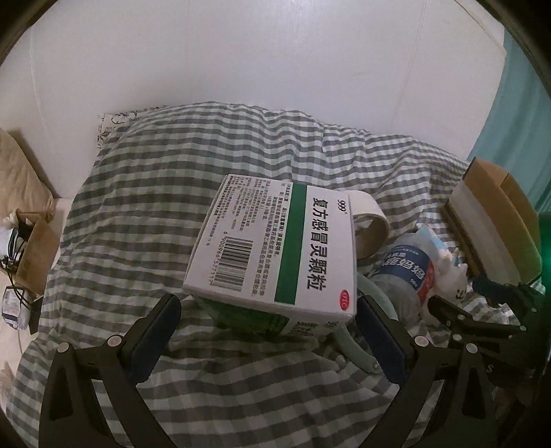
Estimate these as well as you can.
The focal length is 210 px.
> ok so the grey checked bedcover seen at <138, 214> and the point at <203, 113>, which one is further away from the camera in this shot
the point at <203, 113>
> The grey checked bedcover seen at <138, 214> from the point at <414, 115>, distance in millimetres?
490mm
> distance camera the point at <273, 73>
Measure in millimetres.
258mm
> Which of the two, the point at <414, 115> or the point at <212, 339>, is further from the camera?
the point at <414, 115>
